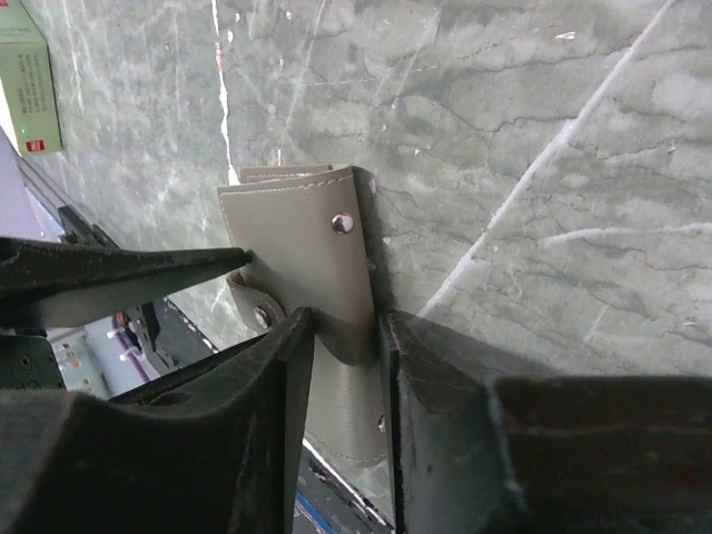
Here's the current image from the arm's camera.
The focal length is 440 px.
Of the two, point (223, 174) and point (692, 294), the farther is point (223, 174).
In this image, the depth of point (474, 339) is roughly 5.1 inches.
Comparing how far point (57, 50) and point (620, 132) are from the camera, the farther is point (57, 50).
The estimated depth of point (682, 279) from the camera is 3.3 inches.
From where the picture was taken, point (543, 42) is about 3.4 inches away.
